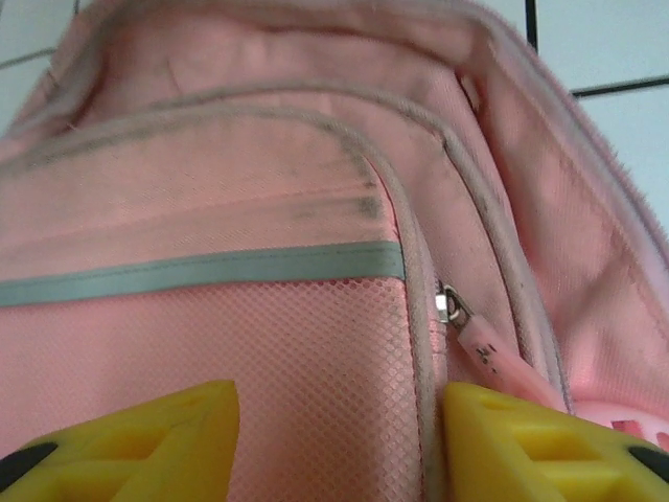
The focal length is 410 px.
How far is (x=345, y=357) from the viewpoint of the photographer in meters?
0.099

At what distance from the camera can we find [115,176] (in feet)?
0.459

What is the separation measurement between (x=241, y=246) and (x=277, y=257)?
0.013m

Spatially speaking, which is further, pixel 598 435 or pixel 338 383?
pixel 338 383

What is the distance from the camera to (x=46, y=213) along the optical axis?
0.148 m

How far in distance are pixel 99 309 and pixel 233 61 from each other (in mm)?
110

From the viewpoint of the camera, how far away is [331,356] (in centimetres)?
10.0

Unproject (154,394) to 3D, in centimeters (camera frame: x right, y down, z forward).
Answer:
(-5.2, 4.1, 12.0)

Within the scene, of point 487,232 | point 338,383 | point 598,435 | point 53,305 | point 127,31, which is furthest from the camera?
point 127,31

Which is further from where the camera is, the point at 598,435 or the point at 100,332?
the point at 100,332

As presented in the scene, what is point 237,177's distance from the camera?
127 millimetres

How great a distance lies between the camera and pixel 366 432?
9.2 centimetres

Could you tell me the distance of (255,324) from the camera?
0.111 meters

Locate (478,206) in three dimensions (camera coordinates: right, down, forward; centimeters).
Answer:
(4.3, -1.4, 12.1)

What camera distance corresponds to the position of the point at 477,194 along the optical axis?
0.122 metres

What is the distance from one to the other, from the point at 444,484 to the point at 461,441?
0.046 ft

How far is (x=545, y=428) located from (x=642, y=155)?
119 mm

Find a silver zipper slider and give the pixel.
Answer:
(450,305)
